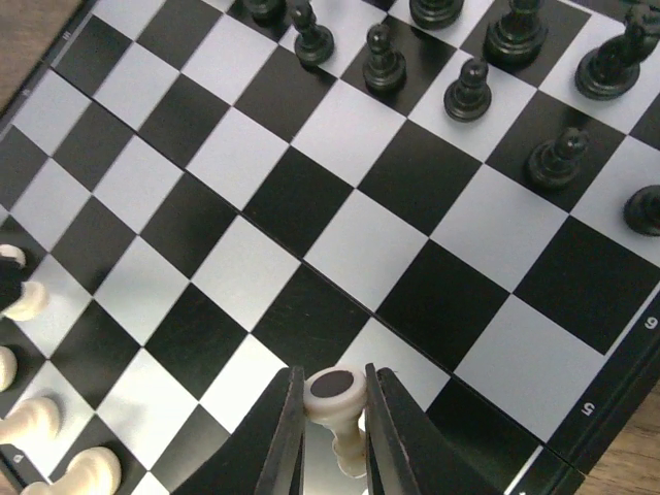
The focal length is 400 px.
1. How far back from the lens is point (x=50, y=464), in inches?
around 6.1 inches
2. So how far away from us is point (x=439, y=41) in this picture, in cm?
around 14.7 centimeters
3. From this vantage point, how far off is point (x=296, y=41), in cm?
around 15.5 centimeters
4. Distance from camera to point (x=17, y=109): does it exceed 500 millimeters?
no
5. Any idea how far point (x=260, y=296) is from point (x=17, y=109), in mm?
around 156 millimeters
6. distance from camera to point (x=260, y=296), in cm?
around 14.7 centimeters
